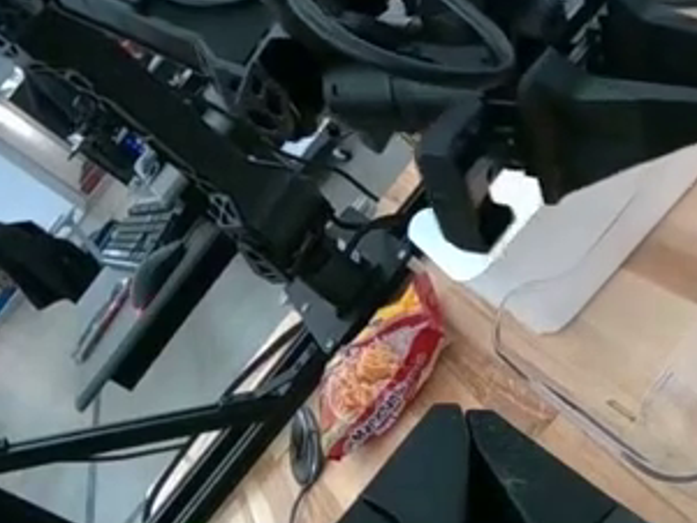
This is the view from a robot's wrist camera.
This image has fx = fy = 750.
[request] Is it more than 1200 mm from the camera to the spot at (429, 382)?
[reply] No.
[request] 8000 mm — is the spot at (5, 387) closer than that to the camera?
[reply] Yes.
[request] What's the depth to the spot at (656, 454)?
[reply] Roughly 384 mm.
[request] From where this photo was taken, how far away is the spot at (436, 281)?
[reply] 677 mm.
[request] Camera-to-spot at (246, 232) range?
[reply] It's 677 mm away.
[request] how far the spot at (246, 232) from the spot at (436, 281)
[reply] Best guess: 175 mm.
